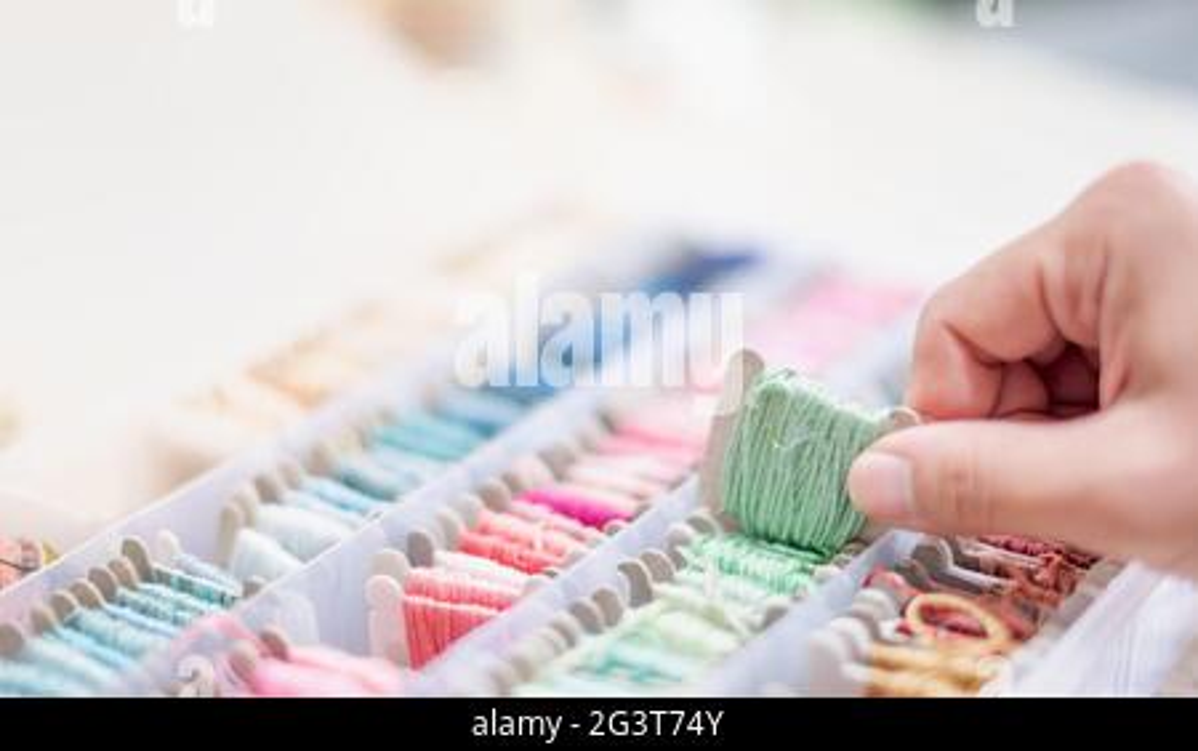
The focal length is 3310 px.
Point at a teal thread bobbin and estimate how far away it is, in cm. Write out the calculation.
Location: (797, 464)
Edges: (794, 544), (797, 376)
Span in the image = √((797 − 794)² + (544 − 376)²) = 168 px
Actual span ≈ 3.2 cm
Distance from the camera = focal length × actual span ÷ span in the image = 3310 × 3.2 ÷ 168 = 63.0 cm
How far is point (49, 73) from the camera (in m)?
0.765
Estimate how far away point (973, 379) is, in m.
0.654
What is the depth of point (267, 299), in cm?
78.4
